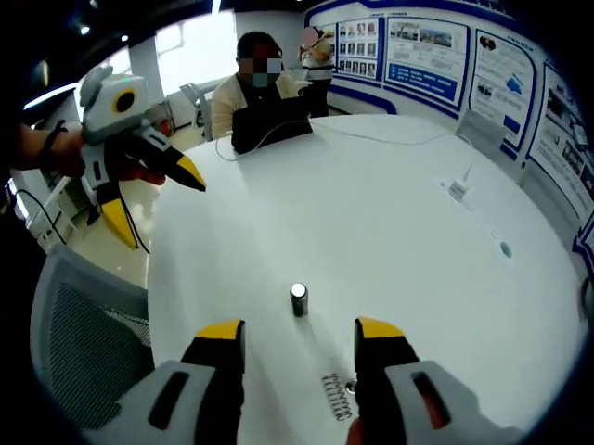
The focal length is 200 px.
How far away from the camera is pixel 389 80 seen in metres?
1.81

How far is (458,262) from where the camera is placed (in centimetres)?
22.2

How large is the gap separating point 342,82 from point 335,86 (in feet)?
0.84

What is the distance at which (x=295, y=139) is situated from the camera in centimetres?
49.2

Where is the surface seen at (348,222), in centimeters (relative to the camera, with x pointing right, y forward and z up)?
(7.1, 28.2, 1.0)

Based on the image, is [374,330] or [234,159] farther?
[234,159]

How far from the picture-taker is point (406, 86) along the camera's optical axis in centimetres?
164.0

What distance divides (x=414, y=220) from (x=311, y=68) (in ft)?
7.17

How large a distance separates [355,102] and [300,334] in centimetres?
340.7

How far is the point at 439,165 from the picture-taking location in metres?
0.41

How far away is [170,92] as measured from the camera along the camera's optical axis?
2.49 metres

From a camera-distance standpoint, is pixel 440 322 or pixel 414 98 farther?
pixel 414 98

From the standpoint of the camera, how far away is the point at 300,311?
18.0 centimetres

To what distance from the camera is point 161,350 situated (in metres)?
0.15

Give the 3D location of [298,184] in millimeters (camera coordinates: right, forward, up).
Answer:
(-4, 347, 81)

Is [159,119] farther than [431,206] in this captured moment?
Yes

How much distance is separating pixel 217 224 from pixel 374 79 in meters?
3.00

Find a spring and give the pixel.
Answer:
[336,396]
